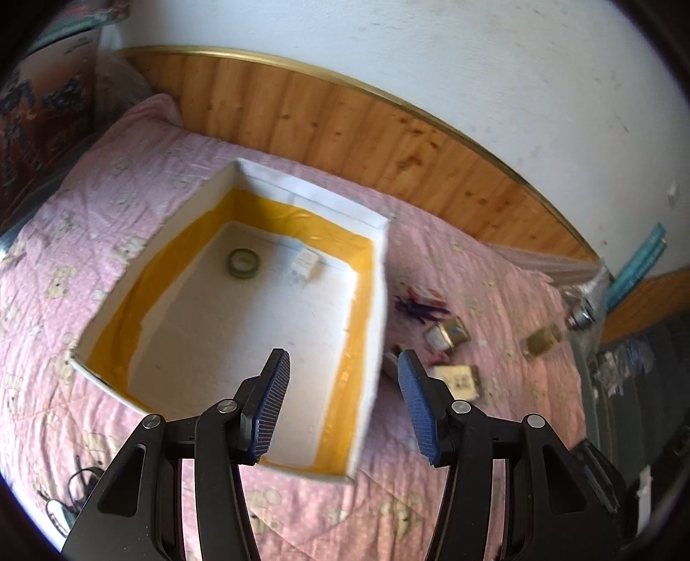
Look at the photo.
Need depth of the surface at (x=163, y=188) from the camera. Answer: That's 38.3 centimeters.
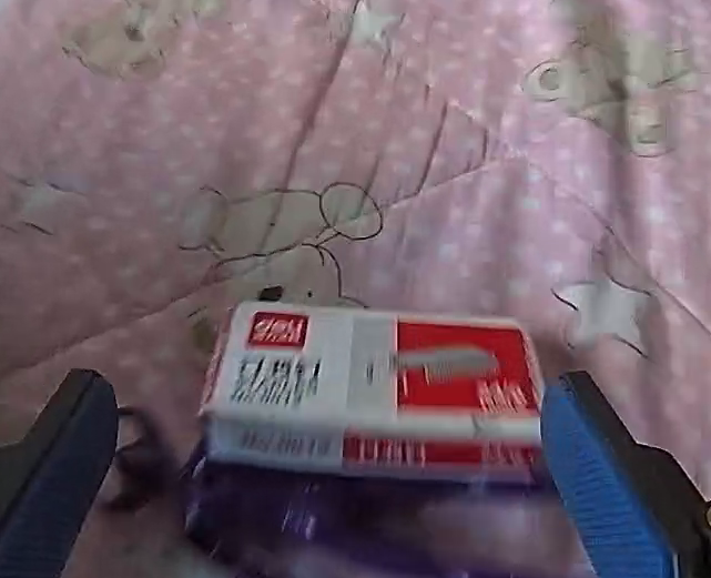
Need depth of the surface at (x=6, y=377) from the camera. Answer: That's 17.8 centimeters.
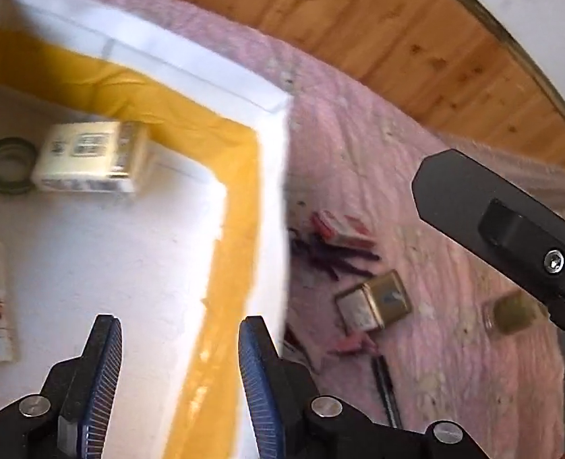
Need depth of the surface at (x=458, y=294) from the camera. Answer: That's 51.7 centimeters.
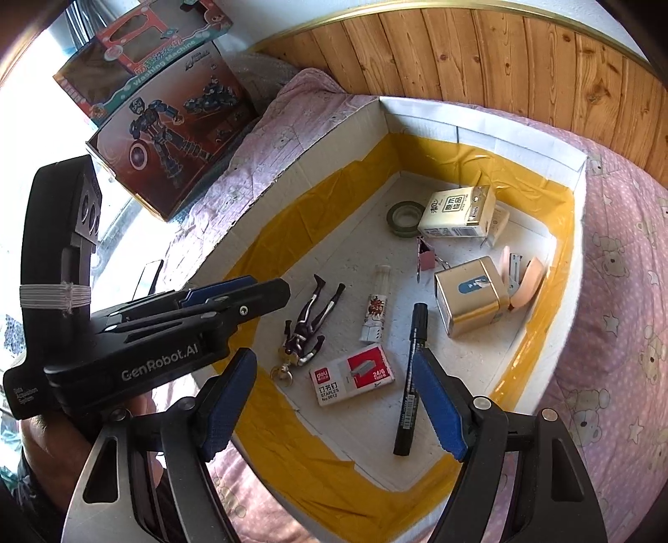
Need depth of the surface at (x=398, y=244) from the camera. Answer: That's 27.3 centimeters.
